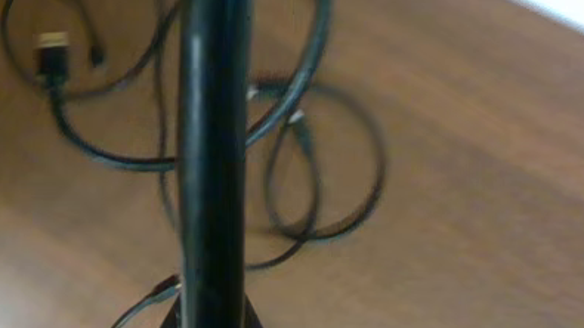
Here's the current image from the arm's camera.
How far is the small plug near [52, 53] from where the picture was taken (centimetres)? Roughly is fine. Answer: 46 centimetres or so.
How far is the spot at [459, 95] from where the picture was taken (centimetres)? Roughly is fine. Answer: 47 centimetres or so.
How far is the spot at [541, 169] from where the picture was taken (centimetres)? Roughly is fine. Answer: 46 centimetres or so.
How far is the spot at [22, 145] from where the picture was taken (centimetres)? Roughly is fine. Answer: 44 centimetres or so.
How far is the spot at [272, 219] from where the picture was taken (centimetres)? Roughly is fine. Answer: 44 centimetres or so.
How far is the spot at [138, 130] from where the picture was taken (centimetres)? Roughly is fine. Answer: 45 centimetres or so.
